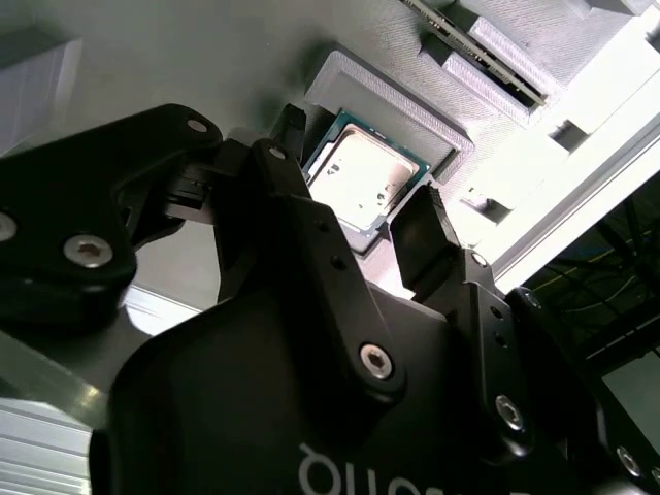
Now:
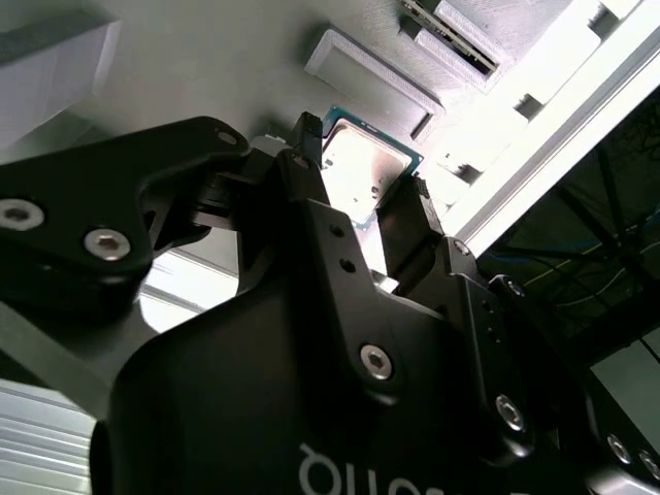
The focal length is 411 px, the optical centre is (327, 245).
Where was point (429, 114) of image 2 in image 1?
[455, 150]
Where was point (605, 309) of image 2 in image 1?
[615, 316]
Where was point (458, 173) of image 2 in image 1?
[482, 209]
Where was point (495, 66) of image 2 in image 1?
[542, 98]
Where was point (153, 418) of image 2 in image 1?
on the gripper
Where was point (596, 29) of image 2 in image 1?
[655, 44]
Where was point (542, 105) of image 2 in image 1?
[587, 135]
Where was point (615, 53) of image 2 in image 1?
out of view
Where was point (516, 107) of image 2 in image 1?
[553, 136]
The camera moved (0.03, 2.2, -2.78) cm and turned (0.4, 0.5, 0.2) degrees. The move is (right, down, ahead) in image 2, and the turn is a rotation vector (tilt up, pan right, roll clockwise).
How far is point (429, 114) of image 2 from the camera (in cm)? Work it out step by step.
Same point in image 1: (455, 150)
Lens distortion: small
With the camera's turn undone = (455, 150) rotated by (-0.4, -0.5, -0.2) degrees = (451, 153)
Parallax in y = 153 − 114 = 39 px
Pixels from centre = 153 − 245 = -92 px
Depth = (focal length × move down − pixels from centre × move ahead) ÷ parallax = (411 × 2.2 − (-92) × (-2.78)) ÷ 39 = (904.2 − 255.76) ÷ 39 = 648.44 ÷ 39 = 16.6 cm
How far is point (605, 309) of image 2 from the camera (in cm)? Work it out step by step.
Same point in image 1: (615, 316)
Lens distortion: small
With the camera's turn undone = (615, 316) rotated by (-0.4, -0.5, -0.2) degrees = (610, 318)
Parallax in y = 318 − 309 = 9 px, too small to triangulate
Depth ≈ 146.1 cm
